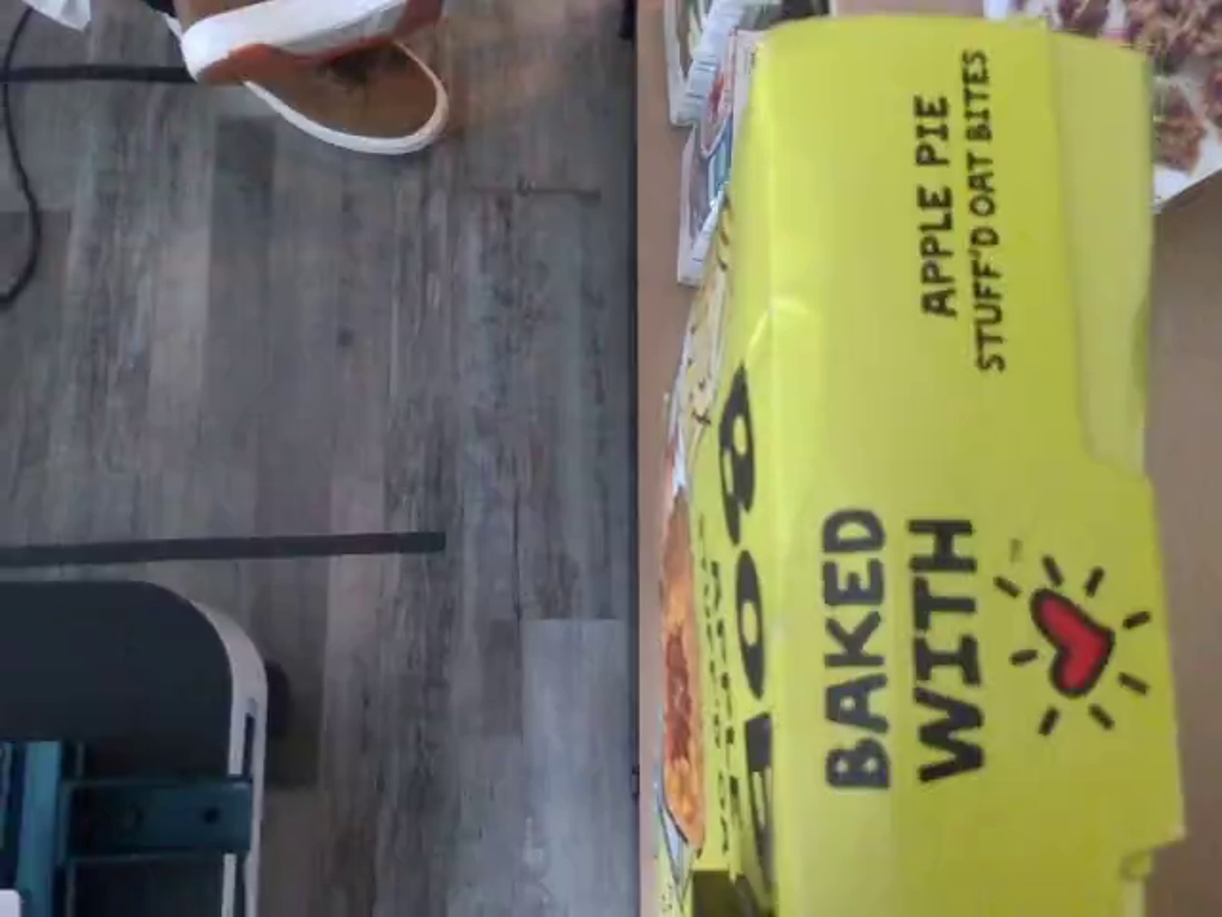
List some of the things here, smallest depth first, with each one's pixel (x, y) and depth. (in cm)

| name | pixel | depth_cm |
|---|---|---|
| food box | [707, 151] | 94.1 |
| brown white shoe | [384, 98] | 109.2 |

